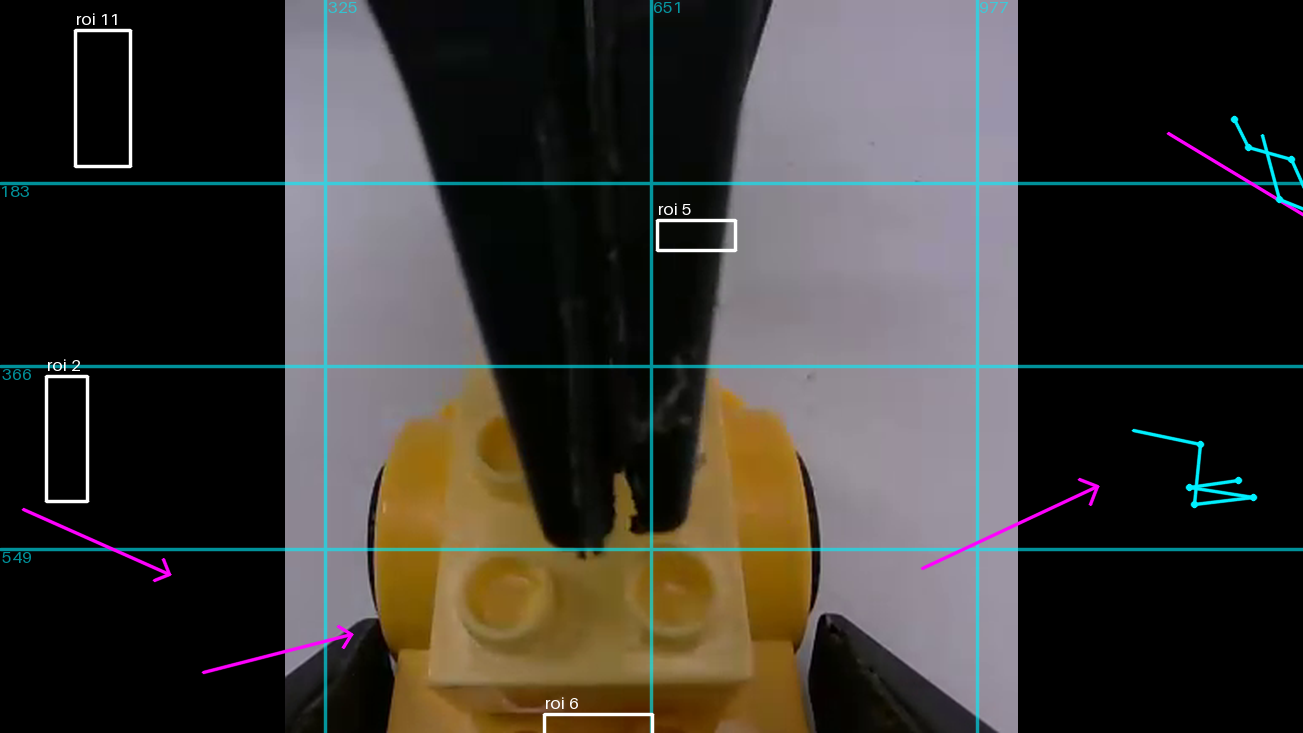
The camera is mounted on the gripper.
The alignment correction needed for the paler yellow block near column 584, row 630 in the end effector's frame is 0.1in to the left and 0.9in up.
